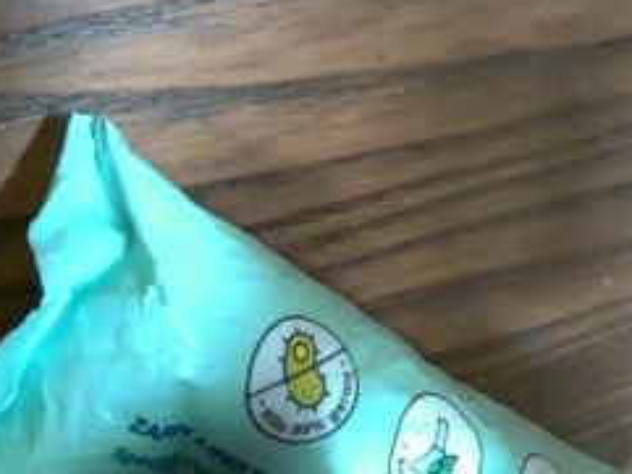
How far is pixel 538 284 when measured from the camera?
0.13 m

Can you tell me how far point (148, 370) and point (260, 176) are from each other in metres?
0.03

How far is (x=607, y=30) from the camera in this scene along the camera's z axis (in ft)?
0.39

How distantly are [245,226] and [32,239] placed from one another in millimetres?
28

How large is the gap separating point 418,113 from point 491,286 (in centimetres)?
3.0

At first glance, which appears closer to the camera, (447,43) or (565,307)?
(447,43)

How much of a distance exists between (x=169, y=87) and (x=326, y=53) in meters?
0.02

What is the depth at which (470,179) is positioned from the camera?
0.382ft

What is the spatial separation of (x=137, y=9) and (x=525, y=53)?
0.05 metres

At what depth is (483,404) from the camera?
0.10 m

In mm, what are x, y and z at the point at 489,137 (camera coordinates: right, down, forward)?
(23, -13, 115)

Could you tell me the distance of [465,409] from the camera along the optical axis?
10.0cm

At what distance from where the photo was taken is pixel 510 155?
0.12 metres

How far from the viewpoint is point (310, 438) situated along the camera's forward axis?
0.09m

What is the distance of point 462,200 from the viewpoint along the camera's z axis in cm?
11.7

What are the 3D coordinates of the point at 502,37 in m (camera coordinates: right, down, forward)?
(0.023, -0.025, 0.111)

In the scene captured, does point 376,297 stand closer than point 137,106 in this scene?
No

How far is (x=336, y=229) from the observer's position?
0.355ft

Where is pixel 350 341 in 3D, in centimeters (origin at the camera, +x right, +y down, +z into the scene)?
(0.3, 1.1, 9.3)

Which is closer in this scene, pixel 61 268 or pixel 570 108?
pixel 61 268

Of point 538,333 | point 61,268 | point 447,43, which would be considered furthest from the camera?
point 538,333

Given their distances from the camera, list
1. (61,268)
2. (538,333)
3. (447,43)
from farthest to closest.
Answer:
(538,333) → (447,43) → (61,268)

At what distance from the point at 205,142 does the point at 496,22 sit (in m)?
0.04
